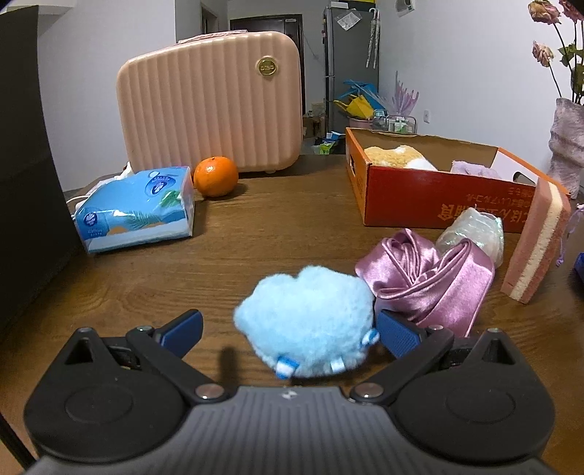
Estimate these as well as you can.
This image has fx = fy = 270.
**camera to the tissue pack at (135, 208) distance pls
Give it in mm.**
about 253 mm

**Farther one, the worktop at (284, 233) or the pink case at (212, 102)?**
the pink case

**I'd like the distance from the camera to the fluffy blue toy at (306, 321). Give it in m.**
about 0.143 m

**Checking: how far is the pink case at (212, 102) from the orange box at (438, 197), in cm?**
about 33.6 cm

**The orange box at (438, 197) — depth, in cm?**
about 26.1 cm

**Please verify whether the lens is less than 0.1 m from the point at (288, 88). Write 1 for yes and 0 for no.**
0

